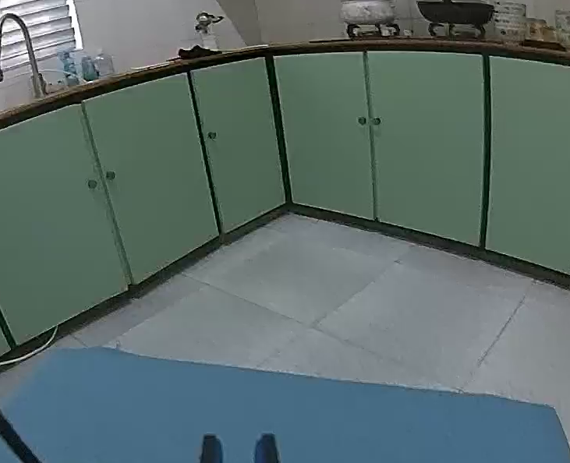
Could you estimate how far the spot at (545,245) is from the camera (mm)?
approx. 1484 millimetres
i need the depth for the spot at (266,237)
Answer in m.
approx. 2.068 metres
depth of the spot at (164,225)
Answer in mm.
approx. 1742 millimetres
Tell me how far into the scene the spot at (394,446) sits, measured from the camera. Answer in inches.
approx. 14.6 inches
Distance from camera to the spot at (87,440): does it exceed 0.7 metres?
nope
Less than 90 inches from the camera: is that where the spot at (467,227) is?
yep
